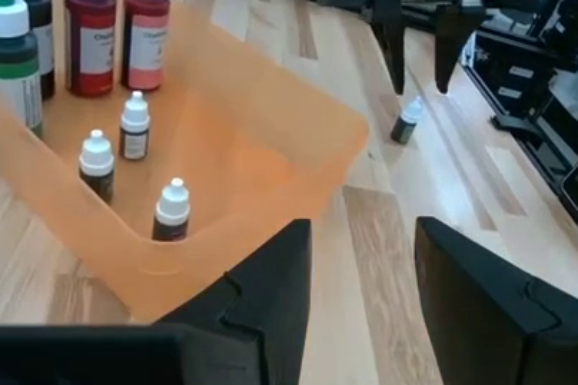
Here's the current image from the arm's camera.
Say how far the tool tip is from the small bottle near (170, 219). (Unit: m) The gap is 0.174 m.
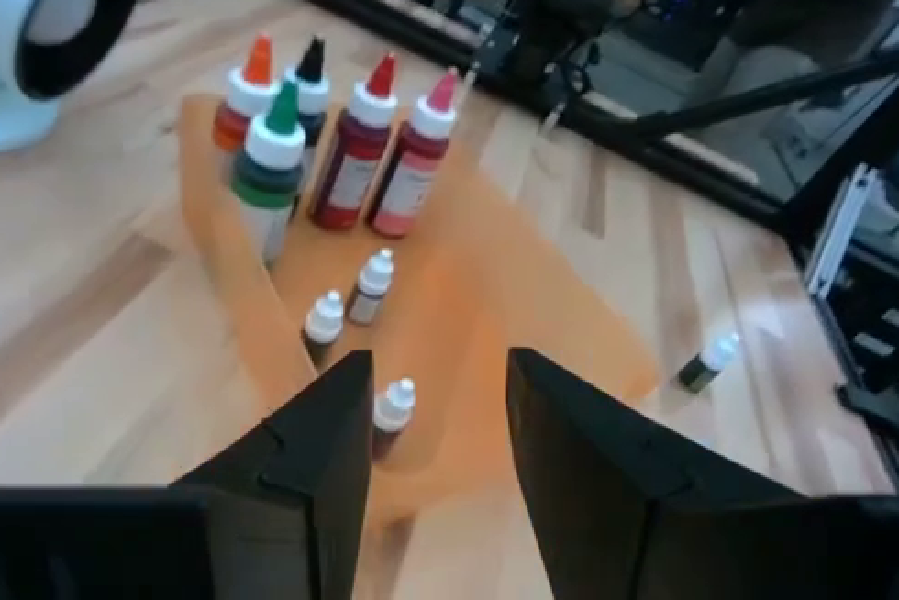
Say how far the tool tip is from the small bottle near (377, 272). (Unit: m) The gap is 0.228 m.
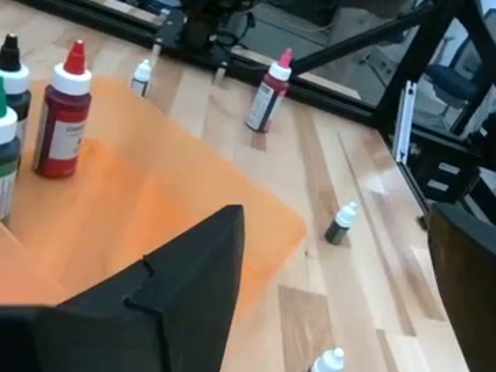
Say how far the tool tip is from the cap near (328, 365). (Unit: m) The gap is 0.218 m.
